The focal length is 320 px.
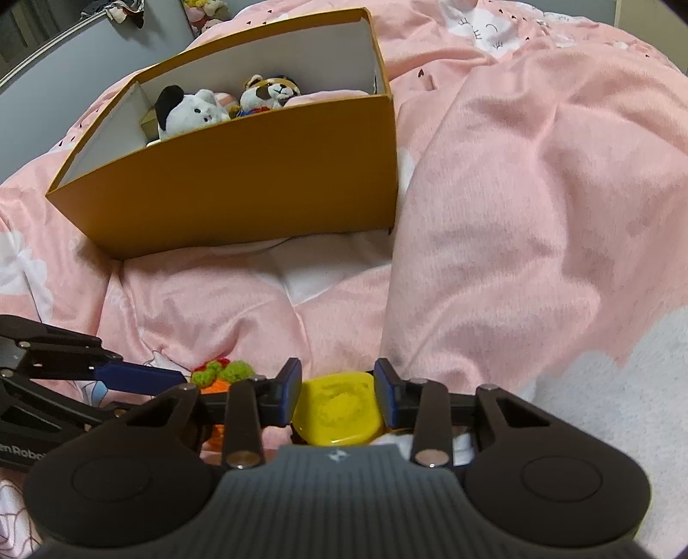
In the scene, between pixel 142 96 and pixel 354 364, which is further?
pixel 142 96

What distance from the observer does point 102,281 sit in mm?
251

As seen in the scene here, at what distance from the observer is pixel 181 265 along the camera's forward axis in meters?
0.256

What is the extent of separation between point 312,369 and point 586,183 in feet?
0.606

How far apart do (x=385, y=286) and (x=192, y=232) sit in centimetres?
16.7

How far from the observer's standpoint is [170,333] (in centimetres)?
22.5

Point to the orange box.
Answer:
(241, 189)

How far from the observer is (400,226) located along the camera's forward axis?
0.596ft

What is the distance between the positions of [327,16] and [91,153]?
288 millimetres

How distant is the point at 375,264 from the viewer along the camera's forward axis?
237 millimetres

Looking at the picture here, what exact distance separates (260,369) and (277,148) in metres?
0.139

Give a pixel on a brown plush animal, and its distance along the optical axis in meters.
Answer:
[270,92], 0.279 meters

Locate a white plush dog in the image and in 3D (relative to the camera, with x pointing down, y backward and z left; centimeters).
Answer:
[188,112], at (-18.1, -26.7, 15.2)

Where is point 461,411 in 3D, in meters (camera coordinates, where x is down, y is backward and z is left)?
(0.036, -0.086, -0.036)

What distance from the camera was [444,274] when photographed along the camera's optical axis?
156 millimetres

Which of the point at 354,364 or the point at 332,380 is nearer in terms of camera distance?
the point at 332,380

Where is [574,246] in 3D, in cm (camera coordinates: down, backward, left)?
(-2.0, -11.6, -10.6)

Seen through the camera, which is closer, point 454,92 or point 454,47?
point 454,92

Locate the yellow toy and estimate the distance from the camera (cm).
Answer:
(339, 408), 16.0 cm

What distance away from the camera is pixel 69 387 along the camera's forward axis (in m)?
0.193

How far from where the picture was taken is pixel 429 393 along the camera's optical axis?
93 mm
